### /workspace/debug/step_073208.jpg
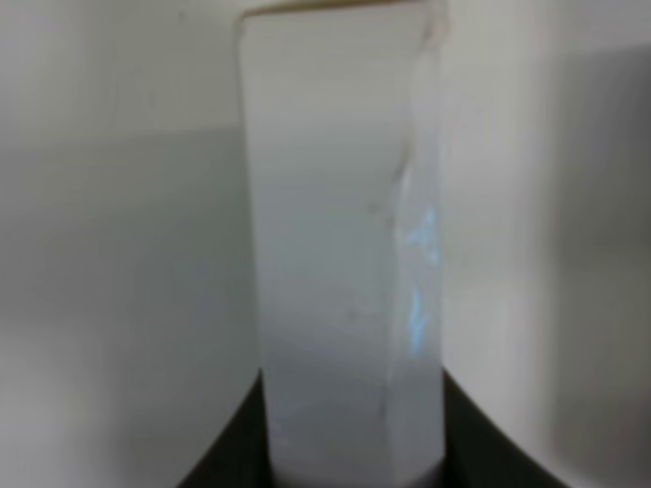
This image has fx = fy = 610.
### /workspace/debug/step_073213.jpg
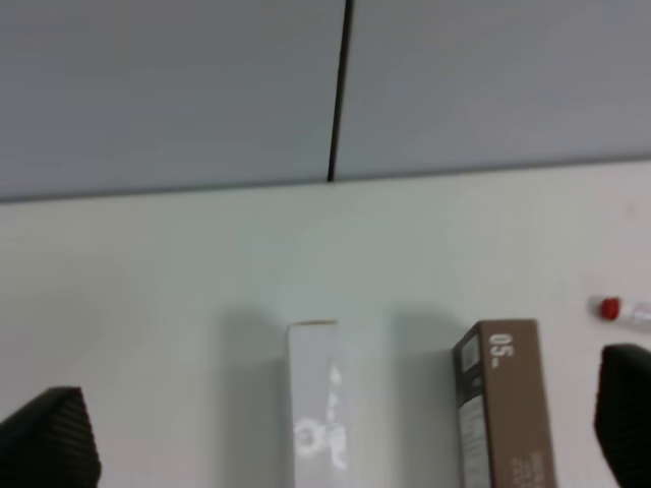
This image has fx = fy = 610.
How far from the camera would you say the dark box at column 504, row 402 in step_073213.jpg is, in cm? 30.6 cm.
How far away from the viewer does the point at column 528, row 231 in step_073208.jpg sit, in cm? 17.4 cm.
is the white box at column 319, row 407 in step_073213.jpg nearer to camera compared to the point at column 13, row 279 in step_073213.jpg Yes.
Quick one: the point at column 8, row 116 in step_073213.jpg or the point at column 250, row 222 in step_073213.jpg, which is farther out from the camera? The point at column 250, row 222 in step_073213.jpg.
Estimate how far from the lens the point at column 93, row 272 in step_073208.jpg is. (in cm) 17.4 cm.
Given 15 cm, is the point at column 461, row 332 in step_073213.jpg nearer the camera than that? No.
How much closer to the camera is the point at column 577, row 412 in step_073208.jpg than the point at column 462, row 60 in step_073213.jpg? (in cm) 12.1 cm.
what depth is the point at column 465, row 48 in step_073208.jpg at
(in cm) 16.9 cm.
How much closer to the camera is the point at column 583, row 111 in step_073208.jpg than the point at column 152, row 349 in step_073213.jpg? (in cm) 19.8 cm.
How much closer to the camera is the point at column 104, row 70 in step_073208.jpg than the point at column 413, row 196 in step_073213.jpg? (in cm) 24.4 cm.
